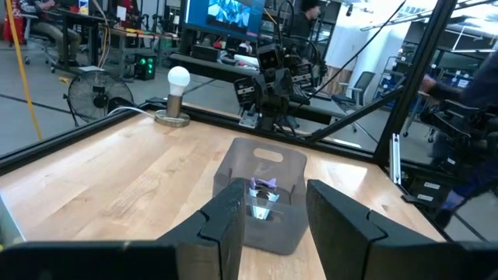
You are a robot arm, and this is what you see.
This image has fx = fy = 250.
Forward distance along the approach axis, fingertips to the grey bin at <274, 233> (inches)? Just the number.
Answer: 6.4
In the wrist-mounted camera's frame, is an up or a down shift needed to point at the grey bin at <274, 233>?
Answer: down
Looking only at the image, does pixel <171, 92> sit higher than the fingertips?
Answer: yes
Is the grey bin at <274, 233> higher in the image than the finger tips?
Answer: no
